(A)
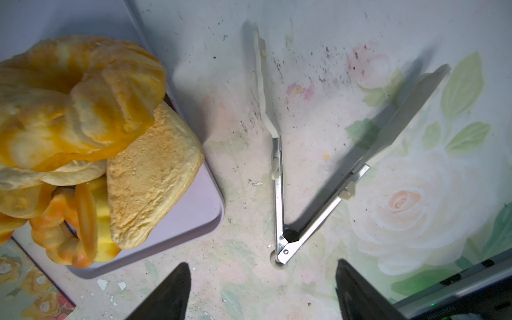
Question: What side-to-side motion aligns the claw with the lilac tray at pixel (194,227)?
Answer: Estimate: 8.3cm to the left.

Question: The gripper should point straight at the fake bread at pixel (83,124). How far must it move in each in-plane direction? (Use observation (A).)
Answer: The move is 11.1cm to the left and 5.9cm up.

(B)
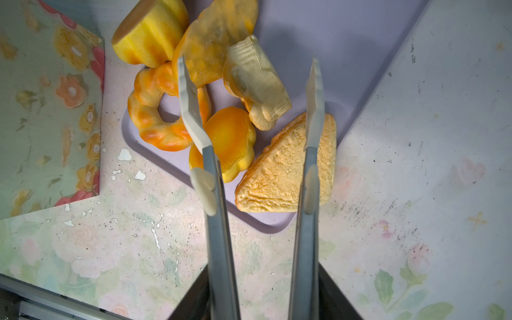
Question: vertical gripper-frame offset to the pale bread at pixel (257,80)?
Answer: 8.0cm up relative to the gripper axis.

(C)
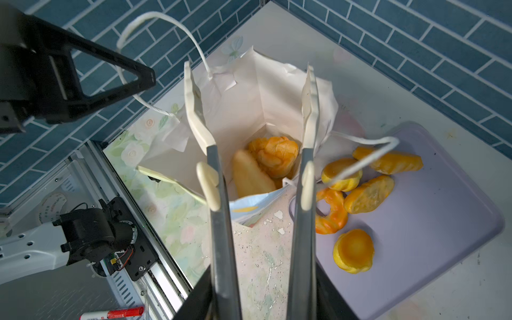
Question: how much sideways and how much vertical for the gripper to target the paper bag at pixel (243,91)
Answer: Adjust 2.1cm to the left and 6.1cm up.

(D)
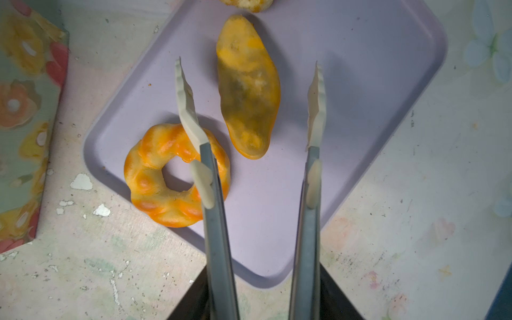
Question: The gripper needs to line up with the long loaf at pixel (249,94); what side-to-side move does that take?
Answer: Should be 0.8cm to the left.

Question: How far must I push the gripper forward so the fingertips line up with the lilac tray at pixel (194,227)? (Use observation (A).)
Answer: 11.5cm.

